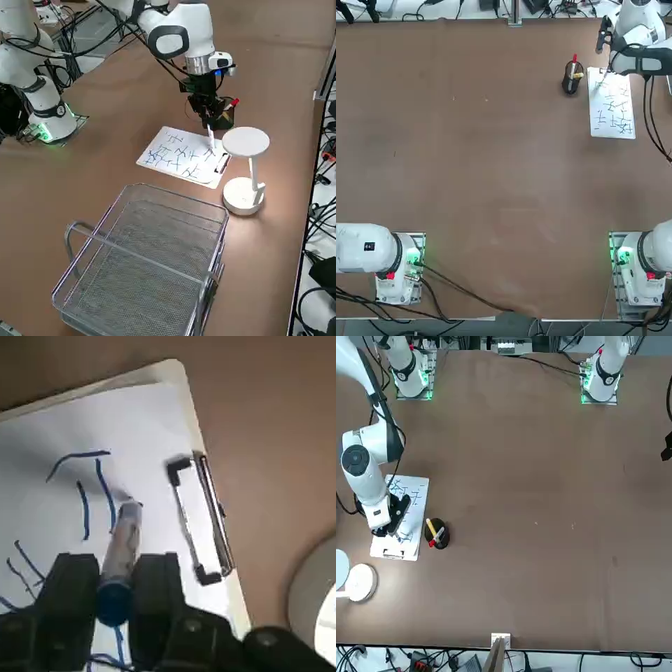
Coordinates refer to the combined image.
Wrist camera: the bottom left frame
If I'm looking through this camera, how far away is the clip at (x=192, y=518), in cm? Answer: about 29 cm
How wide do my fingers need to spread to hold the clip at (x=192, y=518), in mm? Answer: about 30 mm
